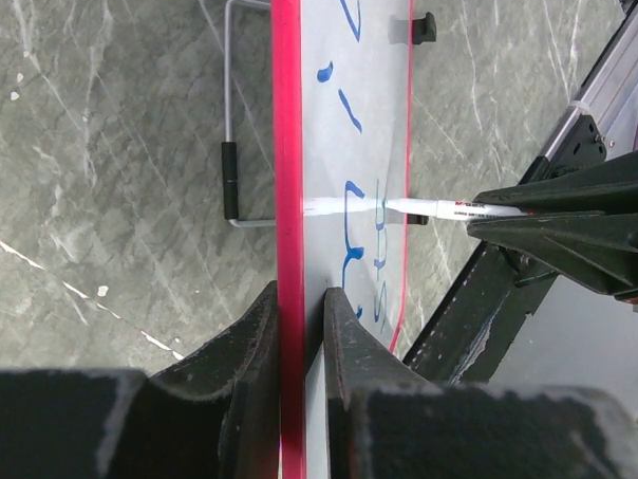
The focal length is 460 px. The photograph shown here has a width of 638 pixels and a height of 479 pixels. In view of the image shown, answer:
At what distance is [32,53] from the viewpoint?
0.831ft

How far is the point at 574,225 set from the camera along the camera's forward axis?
7.89 inches

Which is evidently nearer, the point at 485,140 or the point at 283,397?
the point at 283,397

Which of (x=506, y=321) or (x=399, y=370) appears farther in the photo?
(x=506, y=321)

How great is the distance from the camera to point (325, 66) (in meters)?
0.133

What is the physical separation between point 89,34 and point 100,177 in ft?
0.270

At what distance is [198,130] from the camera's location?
1.002 ft

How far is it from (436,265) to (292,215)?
34.8cm

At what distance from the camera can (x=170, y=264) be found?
0.309m

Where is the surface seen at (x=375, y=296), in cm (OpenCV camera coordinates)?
(3.0, 3.0, 24.0)

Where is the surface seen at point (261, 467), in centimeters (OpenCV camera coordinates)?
(-1.1, 4.3, 8.6)

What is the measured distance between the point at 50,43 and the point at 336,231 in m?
0.217

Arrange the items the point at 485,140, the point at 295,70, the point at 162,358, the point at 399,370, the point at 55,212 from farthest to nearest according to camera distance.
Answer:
the point at 485,140 > the point at 162,358 > the point at 55,212 > the point at 295,70 > the point at 399,370

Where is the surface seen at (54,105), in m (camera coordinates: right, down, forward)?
(-0.151, -0.077, 0.262)

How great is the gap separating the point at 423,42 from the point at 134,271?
299 millimetres

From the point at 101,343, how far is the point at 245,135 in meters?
0.167

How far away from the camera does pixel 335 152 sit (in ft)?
0.481

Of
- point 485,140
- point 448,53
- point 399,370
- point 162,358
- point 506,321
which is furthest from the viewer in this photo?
point 506,321

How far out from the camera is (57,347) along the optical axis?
0.923 ft

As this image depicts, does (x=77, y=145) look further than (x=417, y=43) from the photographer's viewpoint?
No

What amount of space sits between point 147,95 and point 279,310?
22.4cm

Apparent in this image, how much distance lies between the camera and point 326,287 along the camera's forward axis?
0.468 ft

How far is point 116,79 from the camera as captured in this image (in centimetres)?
27.6
